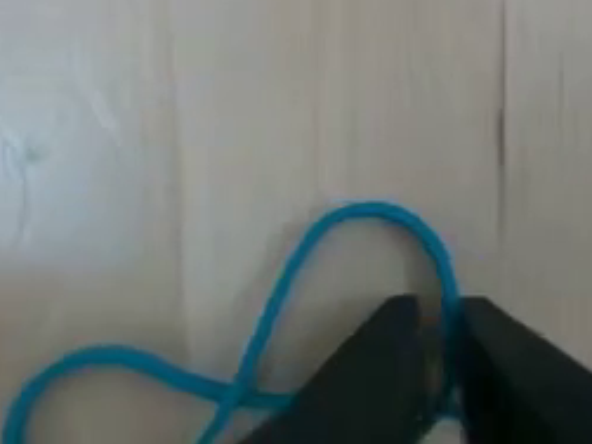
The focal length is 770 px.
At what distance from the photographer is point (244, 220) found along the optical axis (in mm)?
100

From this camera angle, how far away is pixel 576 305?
0.101m

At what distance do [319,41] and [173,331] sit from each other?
42 millimetres

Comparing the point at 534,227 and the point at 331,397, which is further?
the point at 534,227

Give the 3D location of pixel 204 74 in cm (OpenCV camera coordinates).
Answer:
(-1.1, -1.9, 9.9)

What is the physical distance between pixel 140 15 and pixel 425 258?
0.158 ft

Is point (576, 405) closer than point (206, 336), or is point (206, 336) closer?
point (576, 405)

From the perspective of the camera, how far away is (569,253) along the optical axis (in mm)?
100

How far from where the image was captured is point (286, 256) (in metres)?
0.101

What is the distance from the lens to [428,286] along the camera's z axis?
3.97 inches

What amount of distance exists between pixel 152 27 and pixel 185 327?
3.9cm

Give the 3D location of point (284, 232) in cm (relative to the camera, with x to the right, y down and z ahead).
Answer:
(-0.1, 0.1, 10.0)

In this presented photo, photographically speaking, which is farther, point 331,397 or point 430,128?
point 430,128

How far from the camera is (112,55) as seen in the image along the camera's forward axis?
0.324ft

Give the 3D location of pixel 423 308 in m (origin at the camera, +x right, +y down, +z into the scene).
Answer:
(0.017, 0.011, 0.101)

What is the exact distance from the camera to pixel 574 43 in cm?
9.8

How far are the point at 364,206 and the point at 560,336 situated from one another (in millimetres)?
32

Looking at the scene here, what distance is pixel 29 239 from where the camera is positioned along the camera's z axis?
101 mm

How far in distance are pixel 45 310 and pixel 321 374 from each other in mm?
40

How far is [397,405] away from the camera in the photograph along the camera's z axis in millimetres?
73

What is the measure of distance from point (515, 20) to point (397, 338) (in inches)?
1.75
